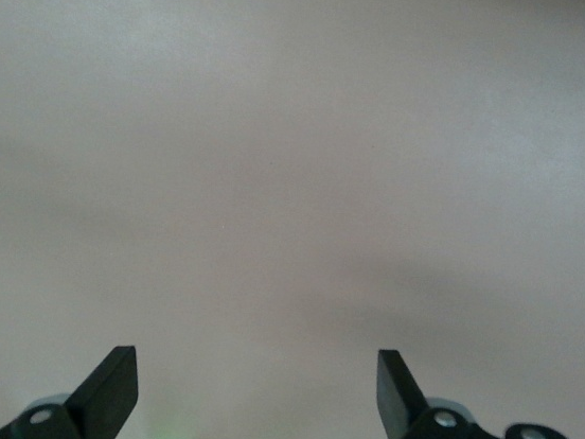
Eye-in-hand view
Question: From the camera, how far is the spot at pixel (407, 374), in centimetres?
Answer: Approx. 13 centimetres.

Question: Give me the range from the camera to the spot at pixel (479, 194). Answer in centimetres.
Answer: Approx. 57 centimetres.

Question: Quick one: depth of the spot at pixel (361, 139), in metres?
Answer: Approx. 0.56 metres.

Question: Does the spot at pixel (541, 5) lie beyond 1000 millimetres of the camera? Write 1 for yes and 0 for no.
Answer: 0

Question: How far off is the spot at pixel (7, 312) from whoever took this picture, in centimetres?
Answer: Approx. 62 centimetres.

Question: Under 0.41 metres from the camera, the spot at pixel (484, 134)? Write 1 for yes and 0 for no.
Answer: 0

